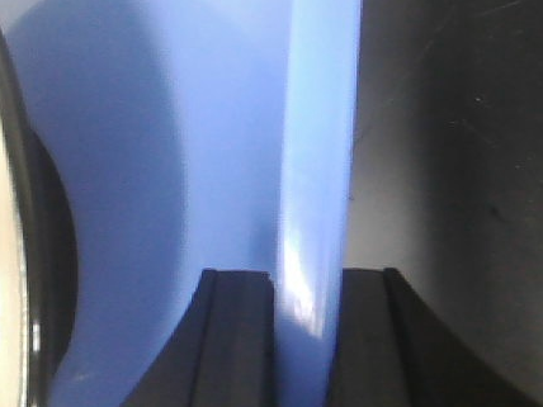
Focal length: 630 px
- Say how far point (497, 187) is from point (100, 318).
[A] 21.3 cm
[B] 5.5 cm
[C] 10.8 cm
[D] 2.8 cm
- A
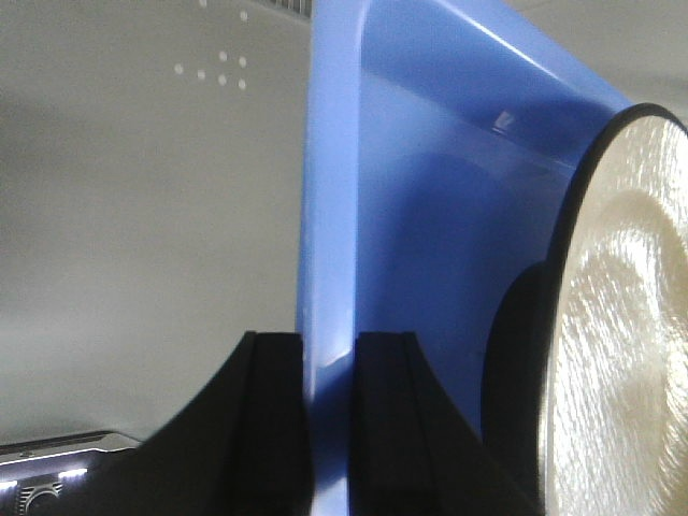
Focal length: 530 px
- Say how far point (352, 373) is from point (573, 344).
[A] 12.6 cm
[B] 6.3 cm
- A
